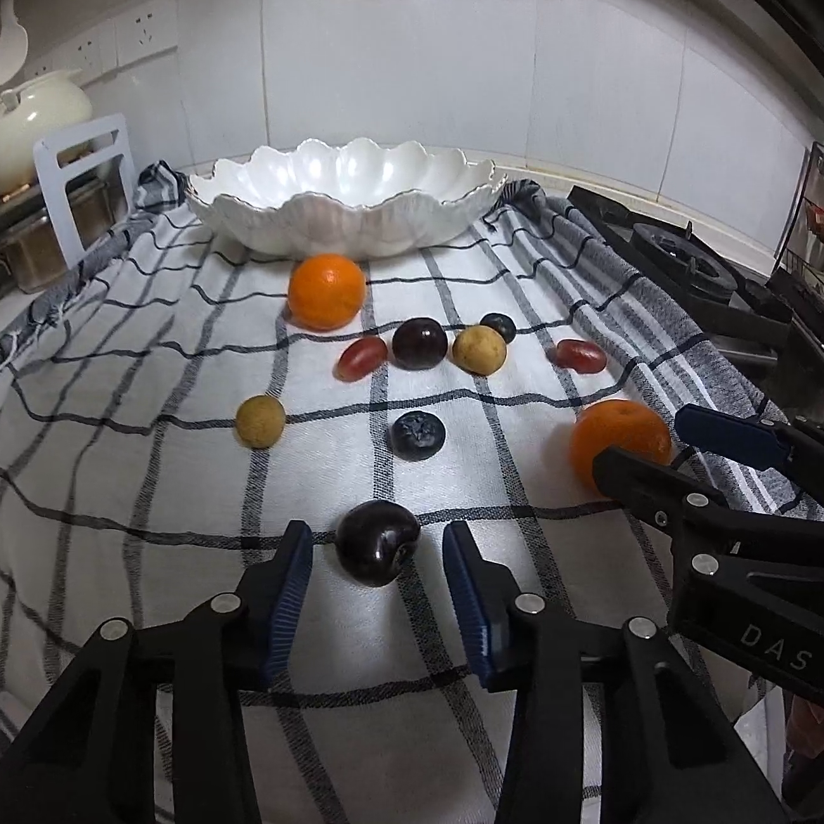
<question>If this image were split down the middle into two tiles, which tile would hold the part of the checked cloth at pixel <128, 443>, left or right?</question>
<answer>left</answer>
<question>If you swept your gaze across the photo from one side edge to the other, which edge, left or right, should you start from to reach the checked cloth at pixel <128, 443> as early as possible?</question>
<answer>left</answer>
